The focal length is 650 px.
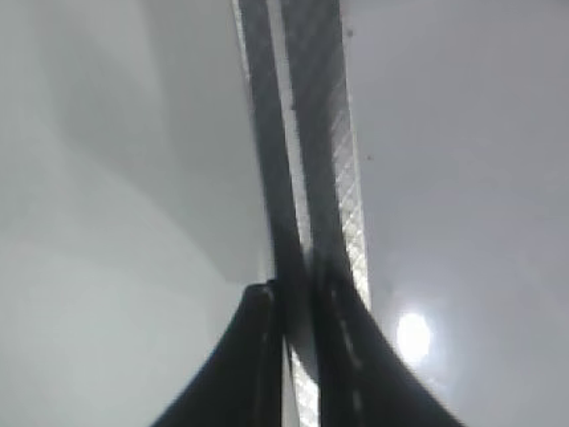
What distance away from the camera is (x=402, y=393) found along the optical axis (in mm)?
84

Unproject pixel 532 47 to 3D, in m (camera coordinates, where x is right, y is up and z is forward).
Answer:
(0.040, 0.027, 0.105)

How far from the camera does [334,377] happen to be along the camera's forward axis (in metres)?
0.092

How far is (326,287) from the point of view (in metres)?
0.114

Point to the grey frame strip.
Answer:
(317,66)

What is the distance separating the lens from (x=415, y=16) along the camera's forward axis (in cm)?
10.3

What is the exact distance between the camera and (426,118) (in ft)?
0.368

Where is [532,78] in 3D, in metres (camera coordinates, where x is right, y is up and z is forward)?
(0.042, 0.023, 0.109)

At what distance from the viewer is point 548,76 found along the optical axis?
0.353 feet

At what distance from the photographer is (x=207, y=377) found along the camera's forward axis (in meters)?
0.087

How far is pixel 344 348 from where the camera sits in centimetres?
9.5

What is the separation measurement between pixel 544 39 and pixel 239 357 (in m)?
0.069

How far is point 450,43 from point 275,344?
0.181 ft
